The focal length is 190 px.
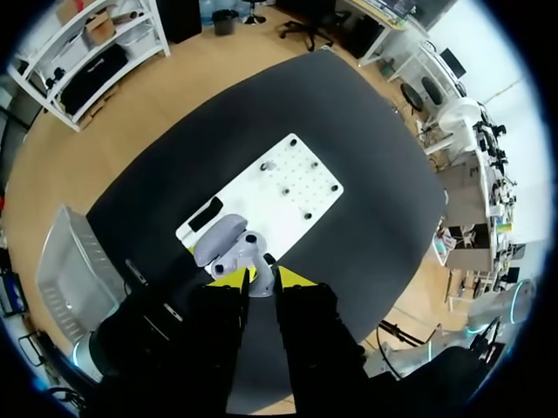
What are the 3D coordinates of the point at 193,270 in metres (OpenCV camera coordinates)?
(-0.136, 0.122, 0.299)

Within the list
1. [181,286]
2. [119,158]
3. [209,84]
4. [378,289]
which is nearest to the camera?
[181,286]

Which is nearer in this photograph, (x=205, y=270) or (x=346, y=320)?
(x=205, y=270)

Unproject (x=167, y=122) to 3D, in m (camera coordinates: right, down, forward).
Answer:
(-0.723, -0.582, 1.097)

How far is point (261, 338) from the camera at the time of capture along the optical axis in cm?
29.6

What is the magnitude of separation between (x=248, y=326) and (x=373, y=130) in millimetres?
545

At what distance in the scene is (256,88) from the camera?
1.204ft

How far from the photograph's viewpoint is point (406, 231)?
1.243 ft

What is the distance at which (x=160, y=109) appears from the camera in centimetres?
109.8

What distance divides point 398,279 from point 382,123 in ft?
1.40

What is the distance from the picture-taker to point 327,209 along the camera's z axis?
0.34 meters

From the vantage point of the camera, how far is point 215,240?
0.398 ft

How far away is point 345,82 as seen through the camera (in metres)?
0.42

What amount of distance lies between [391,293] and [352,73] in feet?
2.12

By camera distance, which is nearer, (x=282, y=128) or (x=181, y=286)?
(x=181, y=286)

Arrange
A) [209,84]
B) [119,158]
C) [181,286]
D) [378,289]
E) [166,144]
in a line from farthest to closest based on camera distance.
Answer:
[209,84], [119,158], [378,289], [166,144], [181,286]

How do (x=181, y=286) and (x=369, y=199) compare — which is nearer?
(x=181, y=286)

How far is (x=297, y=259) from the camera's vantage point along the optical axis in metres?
0.33

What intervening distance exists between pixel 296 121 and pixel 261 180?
0.522 ft

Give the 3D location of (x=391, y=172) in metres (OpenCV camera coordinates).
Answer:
(0.316, -0.077, 0.392)

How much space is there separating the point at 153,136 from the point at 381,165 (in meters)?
1.34

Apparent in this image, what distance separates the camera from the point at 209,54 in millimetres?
1213

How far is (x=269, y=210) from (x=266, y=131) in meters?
0.16
